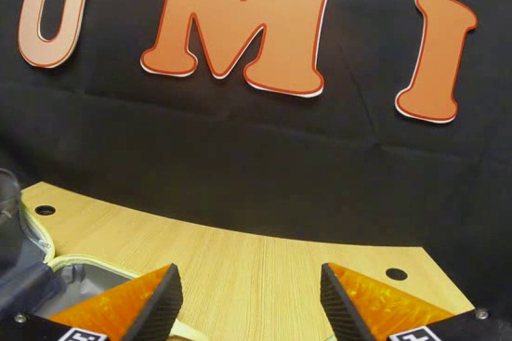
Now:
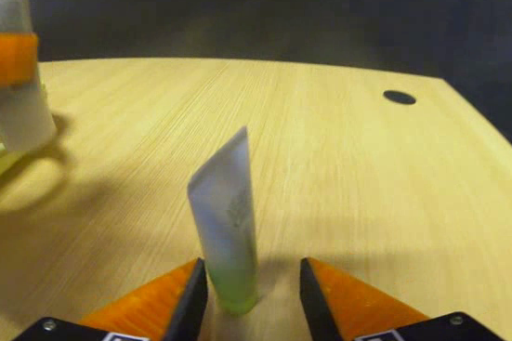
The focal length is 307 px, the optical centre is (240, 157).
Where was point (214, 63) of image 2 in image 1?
[256, 246]
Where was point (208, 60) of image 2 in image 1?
[249, 240]
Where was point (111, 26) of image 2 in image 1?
[158, 189]
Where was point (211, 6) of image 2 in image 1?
[265, 197]
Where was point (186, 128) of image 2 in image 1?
[271, 336]
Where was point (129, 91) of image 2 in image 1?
[195, 280]
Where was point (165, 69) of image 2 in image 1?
[215, 249]
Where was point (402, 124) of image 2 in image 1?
hidden
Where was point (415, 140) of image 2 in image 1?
hidden
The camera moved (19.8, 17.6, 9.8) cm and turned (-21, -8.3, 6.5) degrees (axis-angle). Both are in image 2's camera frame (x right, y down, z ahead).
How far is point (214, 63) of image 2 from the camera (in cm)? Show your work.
Match in image 1: (256, 246)
Lens distortion: too large to triangulate
Depth ≈ 58.0 cm
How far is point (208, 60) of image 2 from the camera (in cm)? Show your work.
Match in image 1: (249, 240)
Lens distortion: too large to triangulate
Depth ≈ 60.0 cm
